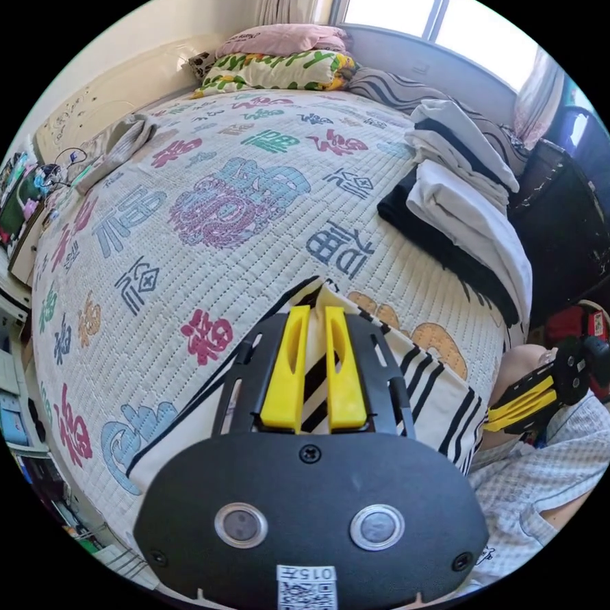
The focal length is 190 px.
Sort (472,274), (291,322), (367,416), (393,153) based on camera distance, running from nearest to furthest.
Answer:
(367,416)
(291,322)
(472,274)
(393,153)

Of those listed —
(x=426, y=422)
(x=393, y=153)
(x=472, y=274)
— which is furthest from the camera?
(x=393, y=153)

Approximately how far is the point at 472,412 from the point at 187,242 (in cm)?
37.1

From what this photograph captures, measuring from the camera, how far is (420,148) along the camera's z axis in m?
0.25

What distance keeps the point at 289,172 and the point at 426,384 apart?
12.67 inches

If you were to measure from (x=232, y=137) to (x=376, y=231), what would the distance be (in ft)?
1.17

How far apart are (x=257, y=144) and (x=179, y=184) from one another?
15.8 cm

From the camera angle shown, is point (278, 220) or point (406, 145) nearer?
point (278, 220)

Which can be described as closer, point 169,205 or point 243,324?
point 243,324

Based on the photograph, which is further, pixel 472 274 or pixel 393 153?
pixel 393 153

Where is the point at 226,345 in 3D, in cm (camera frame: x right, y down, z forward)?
(-6.9, 3.5, 15.9)

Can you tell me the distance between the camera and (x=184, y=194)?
223 millimetres

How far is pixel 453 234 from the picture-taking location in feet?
0.59

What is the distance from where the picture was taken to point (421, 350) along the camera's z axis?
0.16 m

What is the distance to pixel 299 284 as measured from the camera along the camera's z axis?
7.24 inches

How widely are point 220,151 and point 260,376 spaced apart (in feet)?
1.28

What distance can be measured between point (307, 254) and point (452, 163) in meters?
0.36

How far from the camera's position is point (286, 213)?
21.4cm

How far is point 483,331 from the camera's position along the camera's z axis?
17.5 cm

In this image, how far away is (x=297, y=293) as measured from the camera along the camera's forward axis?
0.588ft

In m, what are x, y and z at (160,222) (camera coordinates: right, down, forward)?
(-0.197, -0.109, 0.203)

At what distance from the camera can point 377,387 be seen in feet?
0.23

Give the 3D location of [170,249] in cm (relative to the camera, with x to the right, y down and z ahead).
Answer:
(-15.7, -6.4, 18.8)
